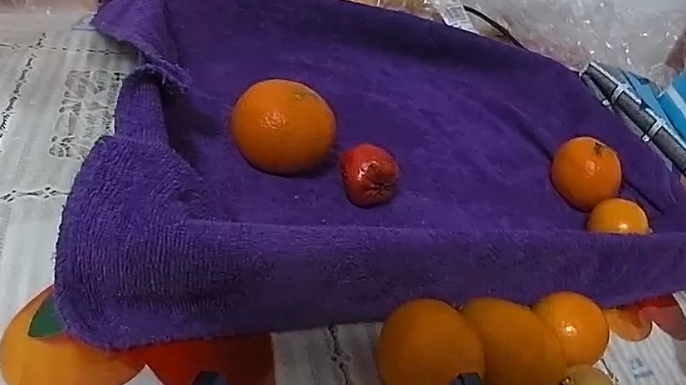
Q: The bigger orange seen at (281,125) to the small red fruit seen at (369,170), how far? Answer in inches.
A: approx 1.5 inches
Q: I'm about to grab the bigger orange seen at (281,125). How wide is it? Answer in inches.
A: Around 1.6 inches across.
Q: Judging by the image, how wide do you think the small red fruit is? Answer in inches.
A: I'd put it at 0.9 inches.
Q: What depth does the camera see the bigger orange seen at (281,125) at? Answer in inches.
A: Approximately 7.2 inches.
